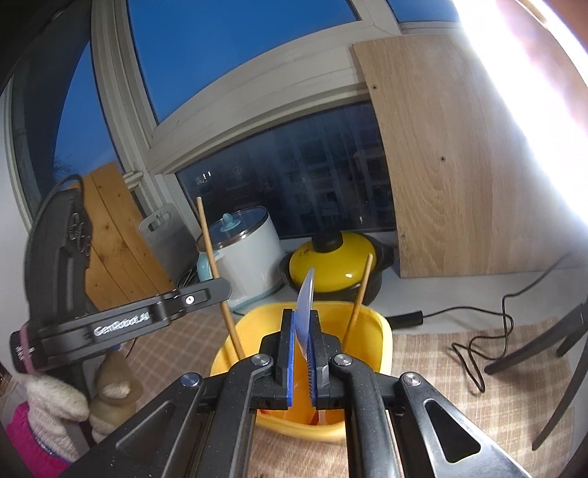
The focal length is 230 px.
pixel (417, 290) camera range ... 0.347 m
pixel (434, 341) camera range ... 0.256 m
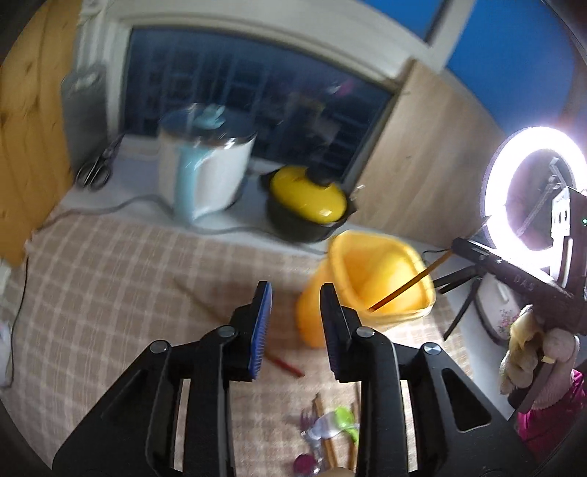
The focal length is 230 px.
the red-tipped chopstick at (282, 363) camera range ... 0.260 m
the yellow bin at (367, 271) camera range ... 0.315 m
